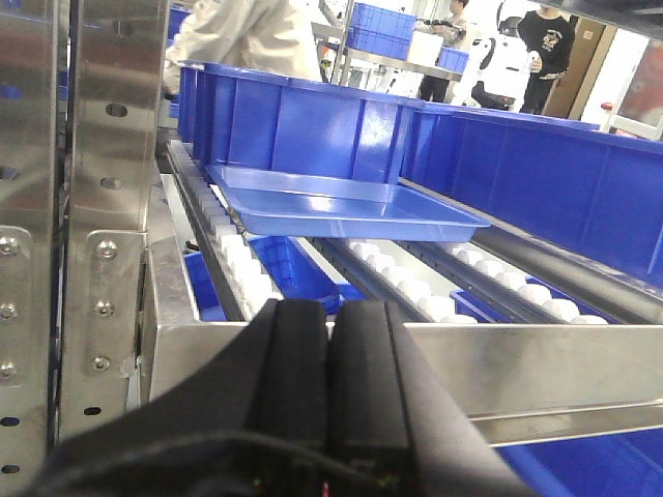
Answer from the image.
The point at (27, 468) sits 0.37 m from the camera.
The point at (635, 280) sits 0.58 m from the camera.
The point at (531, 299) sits 0.54 m from the camera.
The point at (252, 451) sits 0.07 m from the camera.
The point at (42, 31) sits 0.28 m from the camera.
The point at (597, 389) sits 0.41 m from the camera.
